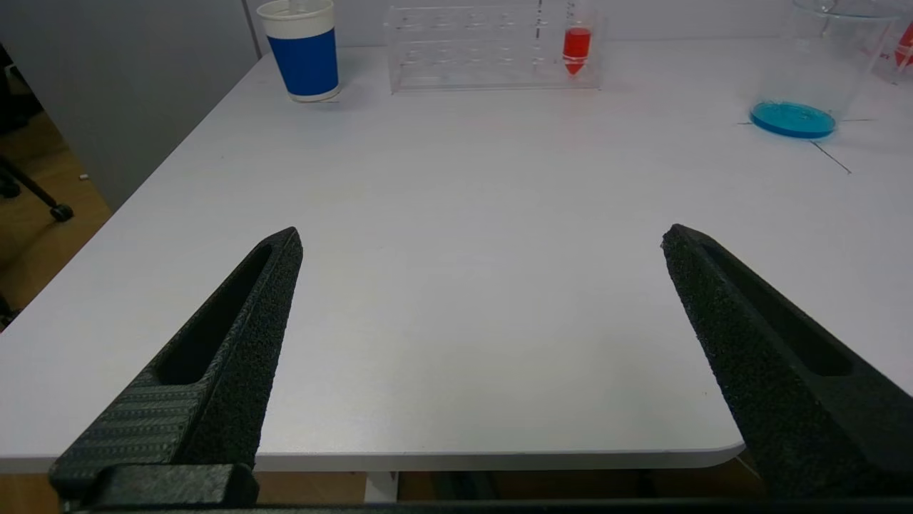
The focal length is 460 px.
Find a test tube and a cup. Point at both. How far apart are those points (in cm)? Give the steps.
Test tube: at (575, 48), depth ~ 50.6 cm
Cup: at (299, 31), depth ~ 47.7 cm
Gap in the image plane ~ 29.5 cm
Depth gap = 50.6 - 47.7 = 2.9 cm
Distance = sqrt(gap in the image plane**2 + depth gap**2) = sqrt(29.5**2 + 2.9**2) = 29.6 cm
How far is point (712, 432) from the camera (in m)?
0.220
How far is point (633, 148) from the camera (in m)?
0.425
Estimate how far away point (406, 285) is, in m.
0.301
